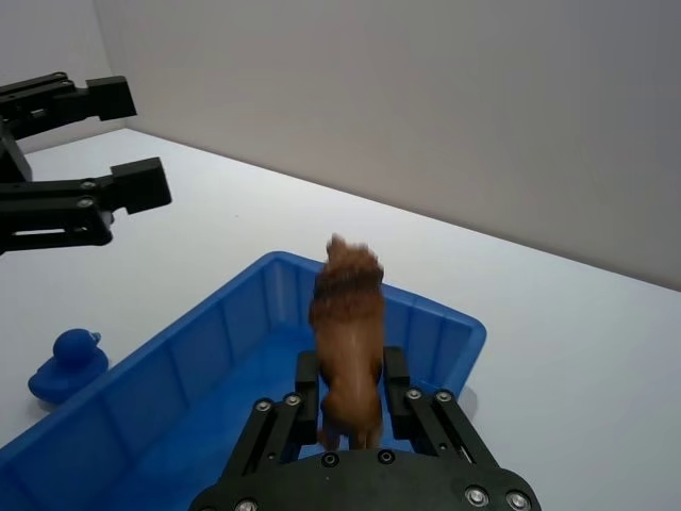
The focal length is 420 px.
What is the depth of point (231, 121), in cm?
65.5
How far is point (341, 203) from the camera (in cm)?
55.6
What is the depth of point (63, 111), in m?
0.199
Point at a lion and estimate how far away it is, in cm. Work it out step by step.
Pixel: (349, 340)
Edge pixels: (316, 342), (383, 342)
Size in the image = 383 - 316 = 67 px
Real size: about 2.7 cm
Depth = focal length * real size / size in the image = 420 * 2.7 / 67 = 16.9 cm
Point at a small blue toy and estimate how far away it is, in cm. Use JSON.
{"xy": [67, 365], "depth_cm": 30.0}
